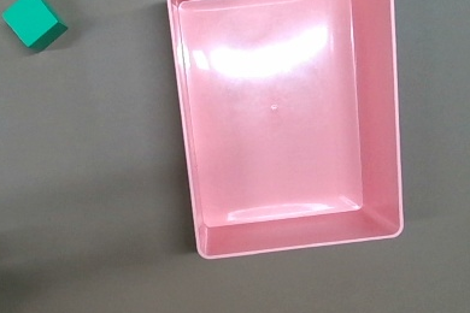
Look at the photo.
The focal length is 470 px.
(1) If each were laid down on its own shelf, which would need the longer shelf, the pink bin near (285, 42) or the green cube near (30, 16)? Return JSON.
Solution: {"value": "the pink bin"}
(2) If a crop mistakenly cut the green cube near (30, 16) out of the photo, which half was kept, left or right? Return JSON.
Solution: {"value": "right"}
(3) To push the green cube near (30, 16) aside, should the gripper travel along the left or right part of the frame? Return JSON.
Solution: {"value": "left"}
